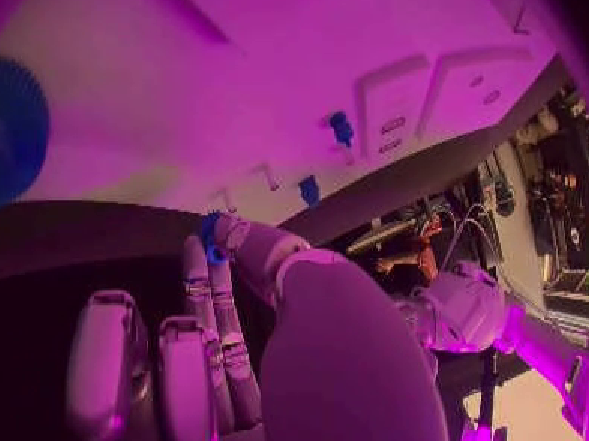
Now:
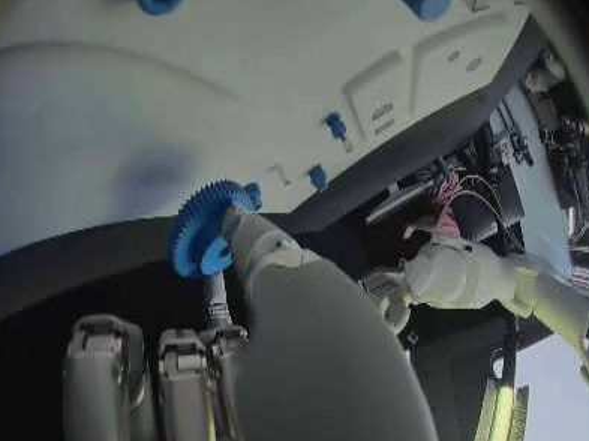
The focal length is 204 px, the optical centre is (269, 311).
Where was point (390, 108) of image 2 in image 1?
[402, 124]
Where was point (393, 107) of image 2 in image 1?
[405, 123]
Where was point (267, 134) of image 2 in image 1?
[260, 118]
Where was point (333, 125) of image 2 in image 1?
[337, 128]
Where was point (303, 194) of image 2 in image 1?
[291, 207]
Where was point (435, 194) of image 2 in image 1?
[416, 232]
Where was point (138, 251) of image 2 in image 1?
[95, 241]
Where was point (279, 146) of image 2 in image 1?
[272, 139]
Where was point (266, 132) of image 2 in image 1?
[258, 115]
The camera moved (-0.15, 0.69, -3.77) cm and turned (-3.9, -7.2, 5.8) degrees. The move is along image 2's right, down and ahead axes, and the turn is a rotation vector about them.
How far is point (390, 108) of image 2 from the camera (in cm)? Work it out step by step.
Match in image 1: (402, 124)
Lens distortion: too large to triangulate
Depth by eye ≈ 14.7 cm
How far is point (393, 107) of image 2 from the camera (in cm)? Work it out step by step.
Match in image 1: (405, 123)
Lens distortion: too large to triangulate
Depth by eye ≈ 14.7 cm
